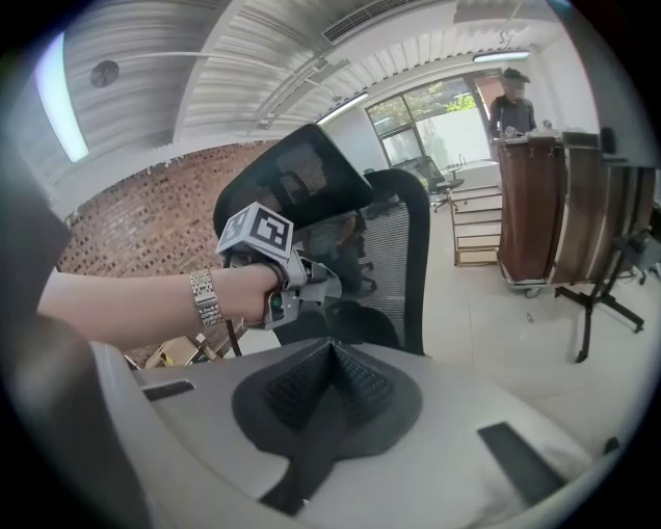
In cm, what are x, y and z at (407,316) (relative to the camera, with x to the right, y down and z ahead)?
(16.0, 10.9, 29.7)

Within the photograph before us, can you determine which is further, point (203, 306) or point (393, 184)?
point (393, 184)

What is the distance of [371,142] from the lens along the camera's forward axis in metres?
2.861

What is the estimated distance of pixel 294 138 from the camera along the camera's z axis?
19.9cm

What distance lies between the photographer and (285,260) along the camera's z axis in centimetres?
19.9

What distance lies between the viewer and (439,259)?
140.7 centimetres

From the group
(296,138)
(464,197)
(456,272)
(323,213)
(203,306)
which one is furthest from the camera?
(456,272)

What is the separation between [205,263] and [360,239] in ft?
6.320

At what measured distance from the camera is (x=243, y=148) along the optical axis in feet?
6.192

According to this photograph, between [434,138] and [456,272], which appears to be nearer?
[456,272]

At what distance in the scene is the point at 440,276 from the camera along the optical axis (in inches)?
48.40

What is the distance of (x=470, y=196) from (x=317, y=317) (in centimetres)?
136.3

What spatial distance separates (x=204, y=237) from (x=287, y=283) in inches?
76.80

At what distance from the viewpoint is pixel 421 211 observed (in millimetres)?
222

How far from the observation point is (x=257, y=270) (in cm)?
18.5

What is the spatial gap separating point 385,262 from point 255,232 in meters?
0.223

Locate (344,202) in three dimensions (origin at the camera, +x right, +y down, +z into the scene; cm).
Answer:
(2.3, -10.1, 24.2)

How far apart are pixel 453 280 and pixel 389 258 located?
4.150ft

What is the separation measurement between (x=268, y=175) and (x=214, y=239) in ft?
6.128

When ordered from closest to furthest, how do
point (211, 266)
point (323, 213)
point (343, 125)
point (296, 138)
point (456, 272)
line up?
point (296, 138), point (323, 213), point (456, 272), point (211, 266), point (343, 125)

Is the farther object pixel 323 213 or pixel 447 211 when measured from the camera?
pixel 447 211

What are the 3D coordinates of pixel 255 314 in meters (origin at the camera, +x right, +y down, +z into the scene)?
(-0.096, 0.064, 0.184)

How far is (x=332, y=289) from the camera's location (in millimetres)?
327
